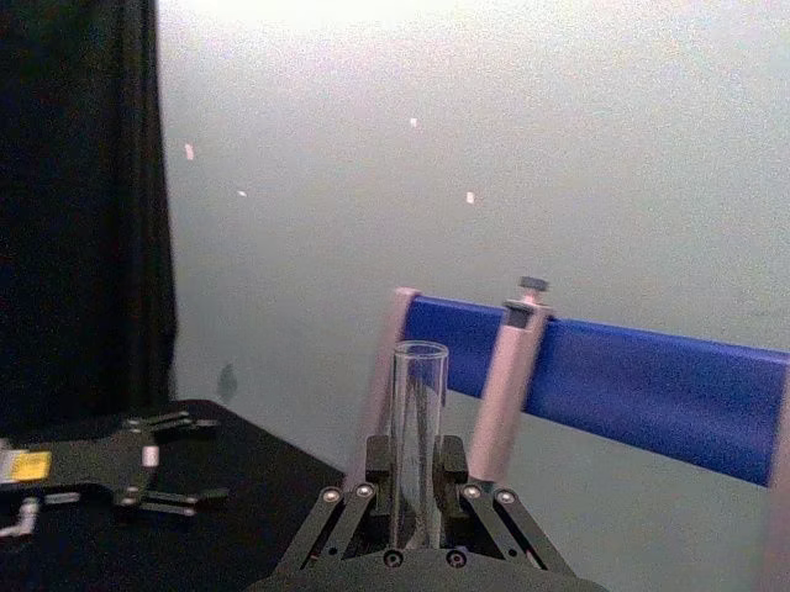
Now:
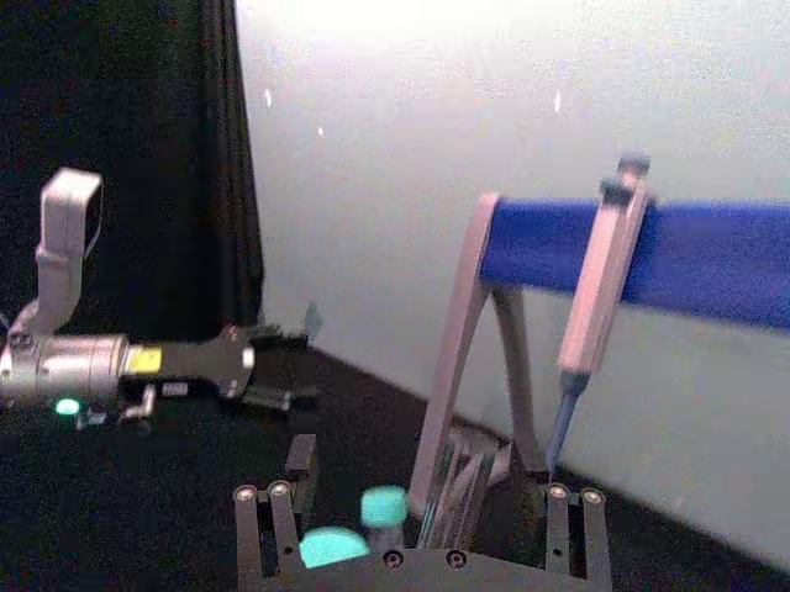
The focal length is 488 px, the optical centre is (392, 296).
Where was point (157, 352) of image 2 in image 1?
[44, 456]
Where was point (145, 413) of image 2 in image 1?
[23, 531]
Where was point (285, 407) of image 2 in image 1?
[189, 512]
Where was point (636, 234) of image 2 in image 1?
[537, 349]
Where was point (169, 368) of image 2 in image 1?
[57, 474]
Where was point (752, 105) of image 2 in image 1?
[634, 224]
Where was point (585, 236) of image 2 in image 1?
[492, 345]
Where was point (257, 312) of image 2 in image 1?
[168, 369]
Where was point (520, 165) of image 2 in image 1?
[436, 251]
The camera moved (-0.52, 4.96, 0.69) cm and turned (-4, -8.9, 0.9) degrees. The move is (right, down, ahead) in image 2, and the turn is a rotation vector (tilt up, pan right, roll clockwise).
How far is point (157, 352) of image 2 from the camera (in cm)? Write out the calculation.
Same point in image 1: (44, 456)
Lens distortion: small
Corrected for the turn = (44, 456) rotated by (4, 8.9, -0.9) degrees = (155, 411)
Parallax in y = 411 - 352 = 59 px
Pixels from centre = 411 - 296 = 115 px
Depth = (focal length × move down - pixels from centre × move ahead) / parallax = (488 × 4.96 - 115 × 0.69) / 59 = (2420.48 - 79.35) / 59 = 2341.13 / 59 = 39.7 cm
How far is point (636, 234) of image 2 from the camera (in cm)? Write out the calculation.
Same point in image 1: (537, 349)
Lens distortion: small
Corrected for the turn = (537, 349) rotated by (4, 8.9, -0.9) degrees = (624, 314)
Parallax in y = 314 - 234 = 80 px
Pixels from centre = 314 - 296 = 18 px
Depth = (focal length × move down - pixels from centre × move ahead) / parallax = (488 × 4.96 - 18 × 0.69) / 80 = (2420.48 - 12.42) / 80 = 2408.06 / 80 = 30.1 cm
